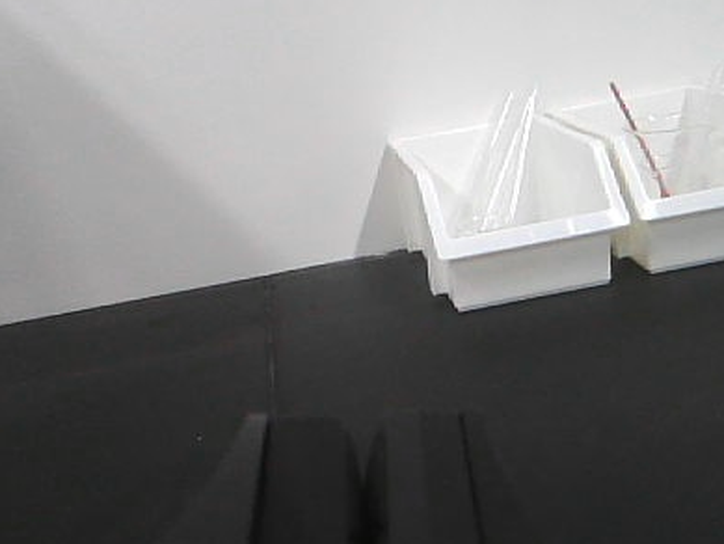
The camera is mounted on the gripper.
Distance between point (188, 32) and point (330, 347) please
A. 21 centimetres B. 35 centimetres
B
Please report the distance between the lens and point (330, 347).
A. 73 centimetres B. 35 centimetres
A
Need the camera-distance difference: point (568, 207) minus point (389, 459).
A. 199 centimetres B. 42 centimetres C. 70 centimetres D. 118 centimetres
C
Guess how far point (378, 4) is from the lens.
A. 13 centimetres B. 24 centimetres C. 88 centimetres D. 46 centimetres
C
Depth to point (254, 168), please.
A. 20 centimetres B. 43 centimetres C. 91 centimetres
C
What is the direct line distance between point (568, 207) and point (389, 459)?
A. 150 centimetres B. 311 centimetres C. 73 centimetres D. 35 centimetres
C
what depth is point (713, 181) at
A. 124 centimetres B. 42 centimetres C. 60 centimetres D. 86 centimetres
D
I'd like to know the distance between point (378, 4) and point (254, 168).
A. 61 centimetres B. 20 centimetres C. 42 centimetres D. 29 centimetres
B
